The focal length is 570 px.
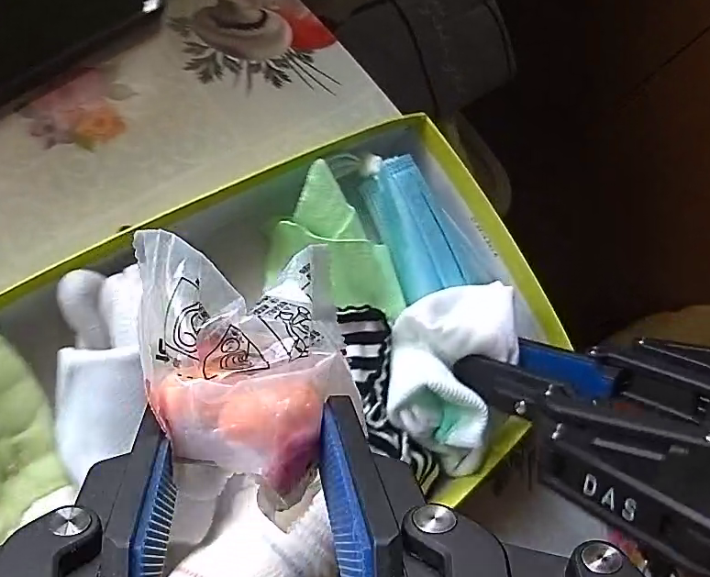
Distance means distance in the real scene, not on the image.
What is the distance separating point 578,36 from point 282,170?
2.575 ft

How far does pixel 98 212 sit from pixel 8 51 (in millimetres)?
96

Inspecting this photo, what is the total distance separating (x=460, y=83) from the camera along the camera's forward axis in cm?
65.0

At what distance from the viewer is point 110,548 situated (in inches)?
2.77

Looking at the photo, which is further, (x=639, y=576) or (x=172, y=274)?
(x=172, y=274)

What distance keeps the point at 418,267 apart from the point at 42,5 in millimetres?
227

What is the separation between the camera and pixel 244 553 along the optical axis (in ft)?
0.534

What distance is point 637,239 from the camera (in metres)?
0.929

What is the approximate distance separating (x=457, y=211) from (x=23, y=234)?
20.8cm

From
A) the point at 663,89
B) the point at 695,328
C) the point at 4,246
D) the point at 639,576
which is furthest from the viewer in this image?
the point at 695,328

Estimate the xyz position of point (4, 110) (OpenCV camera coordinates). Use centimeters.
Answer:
(-15.8, -8.3, 21.2)

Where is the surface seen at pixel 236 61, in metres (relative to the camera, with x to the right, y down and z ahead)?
(-0.060, -0.122, 0.281)

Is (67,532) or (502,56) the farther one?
(502,56)

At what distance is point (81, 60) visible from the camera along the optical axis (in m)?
0.237

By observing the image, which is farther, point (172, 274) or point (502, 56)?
point (502, 56)

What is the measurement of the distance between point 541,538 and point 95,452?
0.235 meters

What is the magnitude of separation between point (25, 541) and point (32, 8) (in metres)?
0.265

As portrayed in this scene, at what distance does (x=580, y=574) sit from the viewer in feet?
0.230

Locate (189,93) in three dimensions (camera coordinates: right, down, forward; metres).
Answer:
(-0.080, -0.098, 0.261)

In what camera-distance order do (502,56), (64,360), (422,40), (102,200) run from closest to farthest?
(64,360)
(102,200)
(422,40)
(502,56)

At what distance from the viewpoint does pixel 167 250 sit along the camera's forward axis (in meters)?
0.103

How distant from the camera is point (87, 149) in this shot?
227 millimetres

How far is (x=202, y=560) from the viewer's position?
6.35 inches
